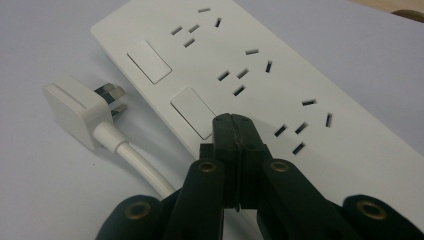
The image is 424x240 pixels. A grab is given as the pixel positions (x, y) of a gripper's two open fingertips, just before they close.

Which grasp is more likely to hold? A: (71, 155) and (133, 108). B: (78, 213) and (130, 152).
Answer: A

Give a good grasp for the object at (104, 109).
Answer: [[96, 175], [148, 110]]

